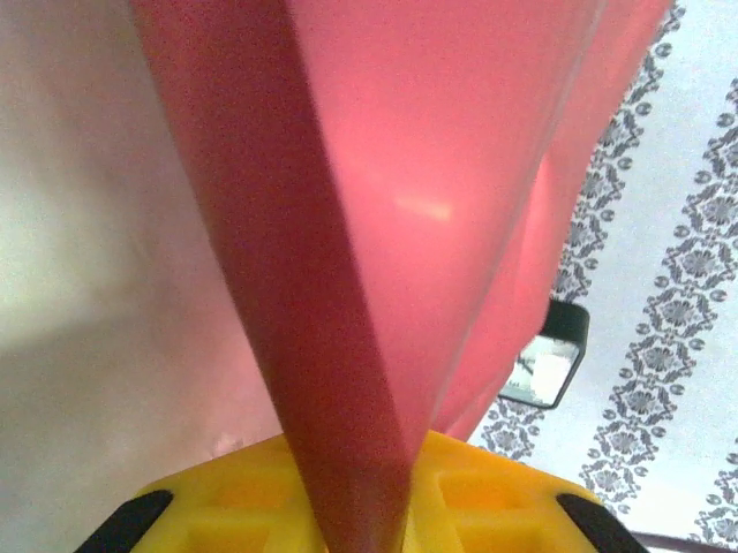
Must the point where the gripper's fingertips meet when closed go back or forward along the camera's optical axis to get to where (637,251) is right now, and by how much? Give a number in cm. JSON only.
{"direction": "forward", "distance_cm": 42.9}

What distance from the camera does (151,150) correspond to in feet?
0.210

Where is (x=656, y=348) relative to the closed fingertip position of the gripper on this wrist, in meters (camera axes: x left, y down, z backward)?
(-0.349, 0.046, -0.439)

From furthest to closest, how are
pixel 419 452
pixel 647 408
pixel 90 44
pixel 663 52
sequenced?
pixel 647 408
pixel 663 52
pixel 419 452
pixel 90 44

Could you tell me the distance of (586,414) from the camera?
1.908ft

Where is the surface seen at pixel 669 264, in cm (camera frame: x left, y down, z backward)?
(-35.1, -1.8, -51.1)

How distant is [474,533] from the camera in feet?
0.193

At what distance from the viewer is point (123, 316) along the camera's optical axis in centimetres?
6.8

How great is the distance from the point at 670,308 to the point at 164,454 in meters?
0.586

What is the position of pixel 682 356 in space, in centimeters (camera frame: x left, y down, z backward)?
(-37.3, 8.9, -52.2)

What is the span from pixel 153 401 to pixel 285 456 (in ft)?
0.083

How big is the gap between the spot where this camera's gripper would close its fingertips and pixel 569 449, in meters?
0.607

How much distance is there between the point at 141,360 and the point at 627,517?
2.300ft

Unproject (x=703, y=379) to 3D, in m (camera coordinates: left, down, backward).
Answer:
(-0.395, 0.114, -0.517)

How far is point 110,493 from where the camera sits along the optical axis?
2.90 inches

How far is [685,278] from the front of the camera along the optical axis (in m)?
0.507

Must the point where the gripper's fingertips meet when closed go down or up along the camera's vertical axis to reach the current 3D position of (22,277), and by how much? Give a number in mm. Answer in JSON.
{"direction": "up", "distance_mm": 35}

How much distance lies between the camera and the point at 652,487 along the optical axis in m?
0.563

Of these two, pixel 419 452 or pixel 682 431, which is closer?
pixel 419 452

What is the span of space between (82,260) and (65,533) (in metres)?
0.043

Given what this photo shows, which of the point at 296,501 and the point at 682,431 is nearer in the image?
the point at 296,501

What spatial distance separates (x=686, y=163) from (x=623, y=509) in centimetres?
43.7

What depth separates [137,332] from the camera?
7.1 cm

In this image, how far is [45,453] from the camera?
6.2 centimetres

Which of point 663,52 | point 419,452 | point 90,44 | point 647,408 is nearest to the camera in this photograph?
point 90,44

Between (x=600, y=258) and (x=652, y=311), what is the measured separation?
84 mm

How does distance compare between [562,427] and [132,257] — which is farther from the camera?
[562,427]
